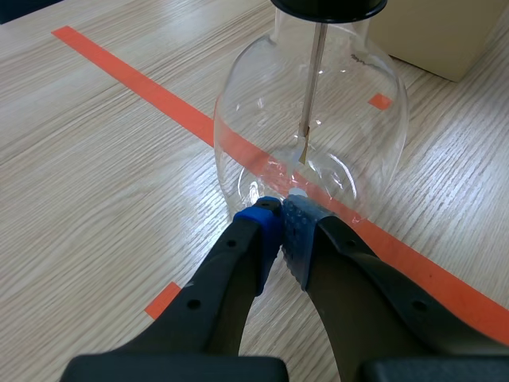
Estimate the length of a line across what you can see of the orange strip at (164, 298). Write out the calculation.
Real size ≈ 2.0 cm
Edges: (149, 315), (177, 285)
Size in pixels = √((177 − 149)² + (315 − 285)²) = 41 px
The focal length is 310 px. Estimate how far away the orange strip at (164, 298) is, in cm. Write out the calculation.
Distance = focal length × real size / size in pixels = 310 × 2.0 / 41 = 15.1 cm
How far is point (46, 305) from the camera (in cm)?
16.4
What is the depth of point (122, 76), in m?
0.279
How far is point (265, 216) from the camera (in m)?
0.108
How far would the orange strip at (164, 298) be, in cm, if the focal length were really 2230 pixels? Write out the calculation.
Distance = focal length × real size / size in pixels = 2230 × 2.0 / 41 = 108.8 cm
